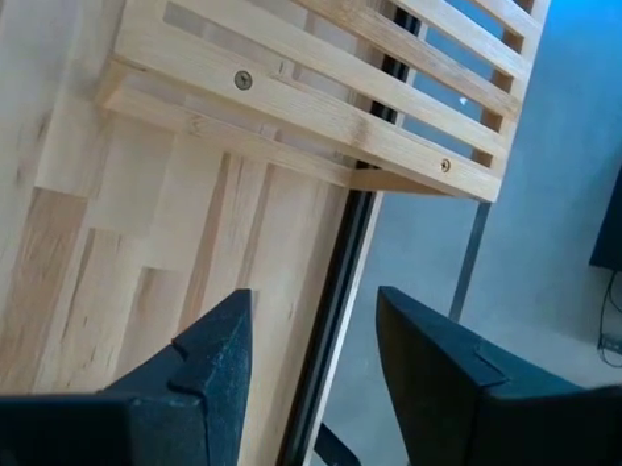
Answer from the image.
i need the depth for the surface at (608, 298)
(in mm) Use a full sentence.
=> From the viewpoint of this photo, the surface at (608, 298) is 2712 mm away.
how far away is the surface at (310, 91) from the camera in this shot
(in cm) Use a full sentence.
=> From the viewpoint of this photo, the surface at (310, 91) is 21.5 cm away.
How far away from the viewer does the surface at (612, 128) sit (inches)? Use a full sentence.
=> The surface at (612, 128) sits 96.4 in from the camera.
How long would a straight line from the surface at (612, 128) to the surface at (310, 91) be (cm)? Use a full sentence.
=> distance from the surface at (612, 128) to the surface at (310, 91) is roughly 281.7 cm
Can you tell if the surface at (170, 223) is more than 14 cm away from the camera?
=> yep
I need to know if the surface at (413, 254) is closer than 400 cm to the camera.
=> yep
